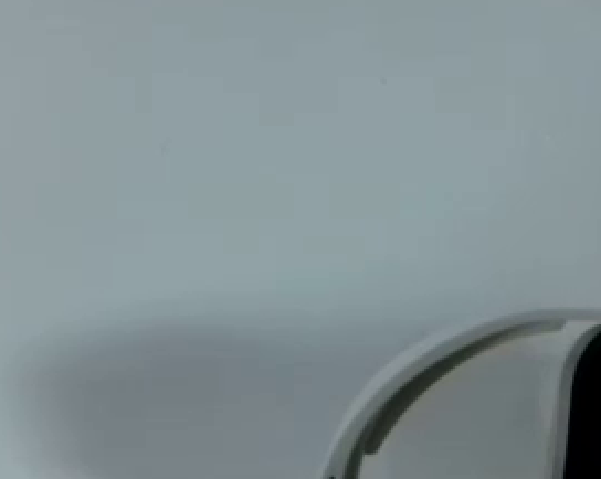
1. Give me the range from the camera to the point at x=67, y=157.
22.0 centimetres, roughly.
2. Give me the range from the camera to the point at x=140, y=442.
20.5 centimetres, roughly.
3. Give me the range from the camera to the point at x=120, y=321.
20.8 centimetres, roughly.
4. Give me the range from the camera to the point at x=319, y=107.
18.9 centimetres, roughly.
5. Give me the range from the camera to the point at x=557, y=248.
15.7 centimetres, roughly.
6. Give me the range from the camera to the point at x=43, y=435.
22.7 centimetres, roughly.
